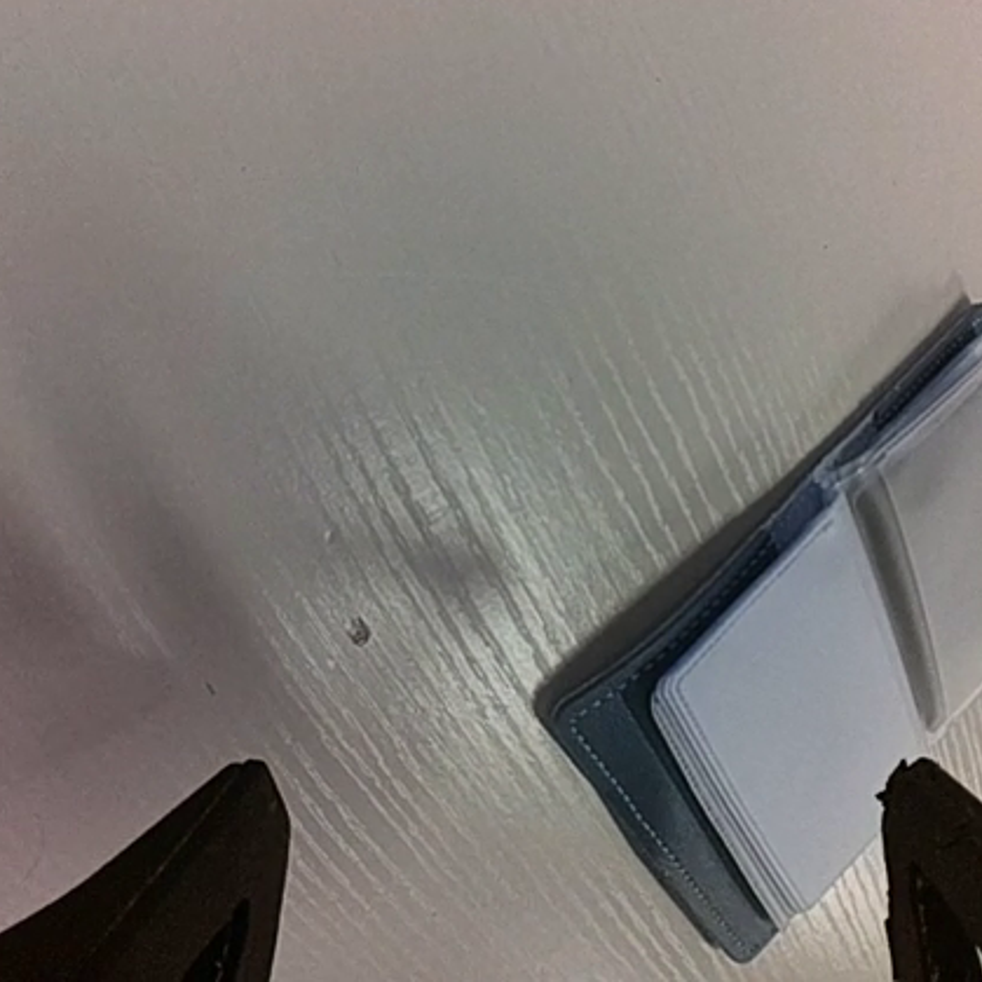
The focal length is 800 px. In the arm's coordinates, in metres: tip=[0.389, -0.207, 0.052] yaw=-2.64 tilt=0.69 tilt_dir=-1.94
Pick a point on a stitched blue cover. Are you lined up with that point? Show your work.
Stitched blue cover: at (594, 706)
Where the gripper would land, going straight down: (440, 705)
Gap right in the picture ~ 0.027 m
Gap up in the picture ~ -0.003 m
Picture right, in the arm's axes = (cos(yaw), sin(yaw)) = (cos(-2.64), sin(-2.64)) = (-0.877, -0.481)
Picture up, in the arm's axes = (-sin(yaw), cos(yaw)) = (0.481, -0.877)
Move = gap right * picture right + gap up * picture up = 0.027 * (-0.877, -0.481) + (-0.003) * (0.481, -0.877) = (-0.025, -0.010) m
Goal = tip + move = (0.389, -0.207) + (-0.025, -0.010) = (0.364, -0.217) m
Distance to move = sqrt((-0.025)**2 + (-0.010)**2) = 0.027 m
Lined up (within 0.02 m)? 0.027 >= 0.02, so no
